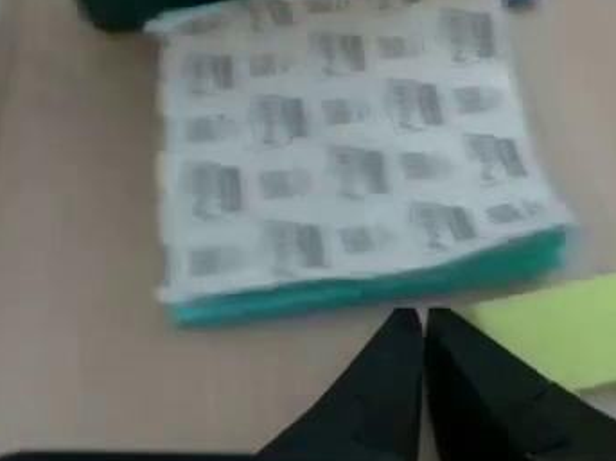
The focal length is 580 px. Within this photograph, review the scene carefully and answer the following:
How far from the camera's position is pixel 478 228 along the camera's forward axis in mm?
108

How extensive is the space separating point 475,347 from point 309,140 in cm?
5.6

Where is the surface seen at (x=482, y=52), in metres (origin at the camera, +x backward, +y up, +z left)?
(-0.125, 0.039, -0.039)

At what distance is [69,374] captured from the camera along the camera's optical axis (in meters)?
0.108

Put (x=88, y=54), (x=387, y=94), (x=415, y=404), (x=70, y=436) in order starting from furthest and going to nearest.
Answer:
(x=88, y=54) > (x=387, y=94) > (x=70, y=436) > (x=415, y=404)

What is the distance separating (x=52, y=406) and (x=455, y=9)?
11.4cm

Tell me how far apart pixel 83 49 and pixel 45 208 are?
4.4 centimetres

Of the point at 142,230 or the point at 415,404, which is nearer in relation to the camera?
the point at 415,404

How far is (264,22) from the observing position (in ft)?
0.437

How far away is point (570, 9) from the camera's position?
136 millimetres

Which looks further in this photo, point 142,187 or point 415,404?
point 142,187

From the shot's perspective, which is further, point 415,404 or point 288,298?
point 288,298

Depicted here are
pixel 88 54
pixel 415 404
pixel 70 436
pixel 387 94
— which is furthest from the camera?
pixel 88 54

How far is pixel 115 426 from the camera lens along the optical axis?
10.3 centimetres

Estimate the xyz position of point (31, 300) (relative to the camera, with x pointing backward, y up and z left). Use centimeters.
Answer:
(-11.6, -1.3, 5.2)

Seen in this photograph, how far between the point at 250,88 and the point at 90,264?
0.049 meters

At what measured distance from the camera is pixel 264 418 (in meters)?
0.100

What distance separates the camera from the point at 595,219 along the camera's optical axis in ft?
0.364

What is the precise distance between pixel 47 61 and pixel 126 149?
0.034 meters

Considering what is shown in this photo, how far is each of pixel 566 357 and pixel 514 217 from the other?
2.8 cm

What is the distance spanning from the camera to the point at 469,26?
0.417 feet

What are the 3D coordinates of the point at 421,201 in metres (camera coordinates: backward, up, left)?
(-0.113, 0.006, -0.022)

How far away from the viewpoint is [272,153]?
120mm
